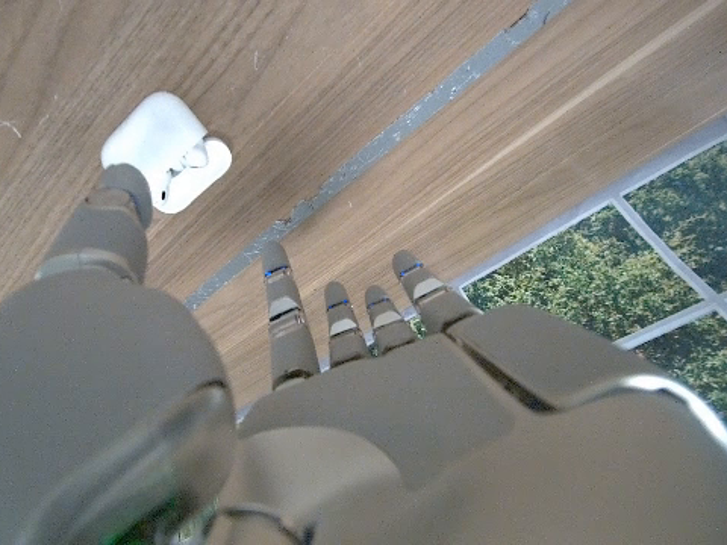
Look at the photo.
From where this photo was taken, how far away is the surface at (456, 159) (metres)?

The surface at (456, 159) sits 0.301 metres from the camera.

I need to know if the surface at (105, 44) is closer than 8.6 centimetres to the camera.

nope

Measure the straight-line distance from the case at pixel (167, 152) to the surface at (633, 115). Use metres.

Between the case at pixel (167, 152) and the surface at (633, 115), the distance is 0.397 metres.

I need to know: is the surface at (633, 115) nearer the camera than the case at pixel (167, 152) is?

nope

